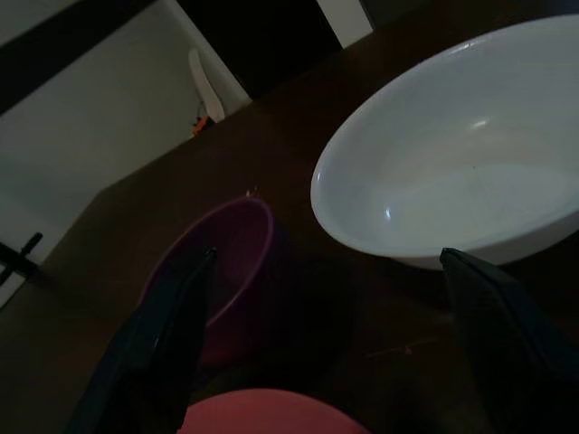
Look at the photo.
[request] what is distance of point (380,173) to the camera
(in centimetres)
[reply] 23.0 cm or so.
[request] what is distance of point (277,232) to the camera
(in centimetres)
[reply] 18.8 cm or so.
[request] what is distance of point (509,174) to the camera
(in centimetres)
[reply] 19.4 cm or so.
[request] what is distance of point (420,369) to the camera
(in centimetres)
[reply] 16.0 cm or so.
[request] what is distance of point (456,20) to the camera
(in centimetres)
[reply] 34.9 cm or so.
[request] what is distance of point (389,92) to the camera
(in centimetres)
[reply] 22.2 cm or so.
